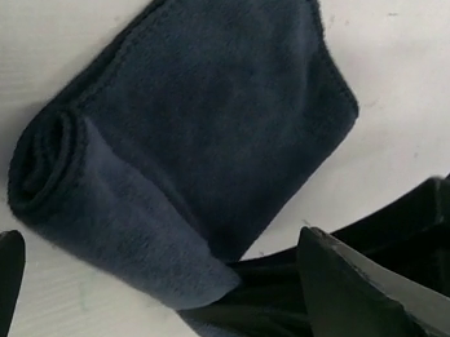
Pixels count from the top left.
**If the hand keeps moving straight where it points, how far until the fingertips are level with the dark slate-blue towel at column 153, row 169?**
~0.056 m

